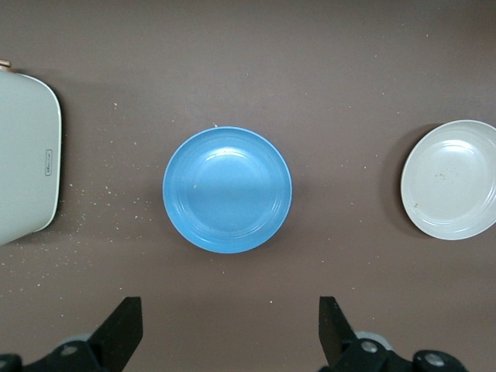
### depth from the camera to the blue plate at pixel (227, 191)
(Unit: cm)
The blue plate at pixel (227, 191) appears at a camera distance of 47.9 centimetres.

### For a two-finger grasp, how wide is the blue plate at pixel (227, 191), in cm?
The blue plate at pixel (227, 191) is roughly 19.8 centimetres across.

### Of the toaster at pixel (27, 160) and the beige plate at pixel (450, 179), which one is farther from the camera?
Of the beige plate at pixel (450, 179) and the toaster at pixel (27, 160), the one sitting further away is the beige plate.

